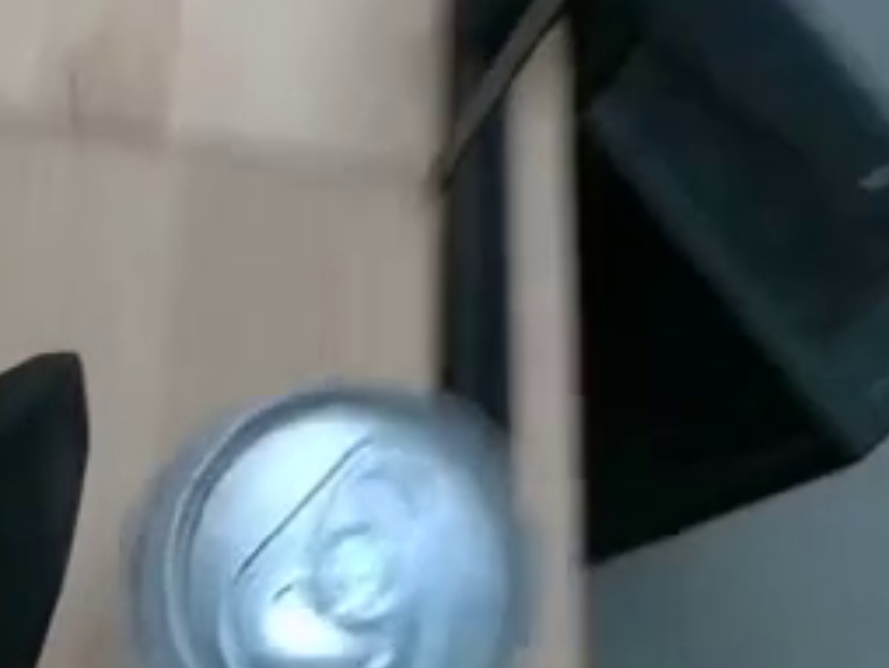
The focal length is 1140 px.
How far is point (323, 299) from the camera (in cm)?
31.0
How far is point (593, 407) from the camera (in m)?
0.897
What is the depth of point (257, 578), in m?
0.159
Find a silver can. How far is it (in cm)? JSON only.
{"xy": [323, 585], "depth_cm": 16.0}
